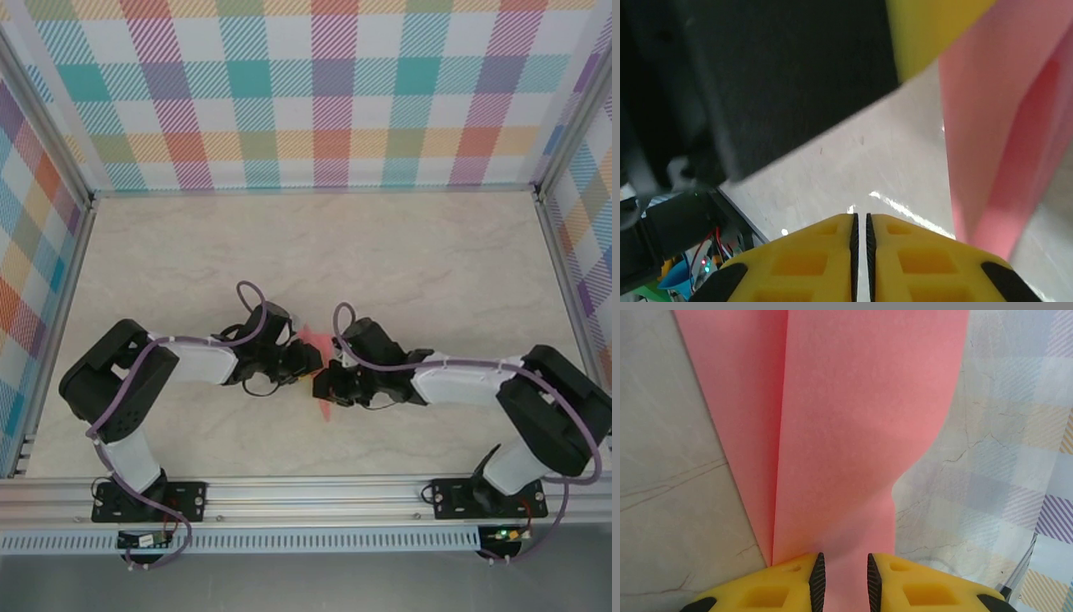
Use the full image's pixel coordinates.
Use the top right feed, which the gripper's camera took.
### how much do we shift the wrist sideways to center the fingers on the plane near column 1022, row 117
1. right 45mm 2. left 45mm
1. right 45mm

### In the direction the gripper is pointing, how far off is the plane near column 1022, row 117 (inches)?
0.5in

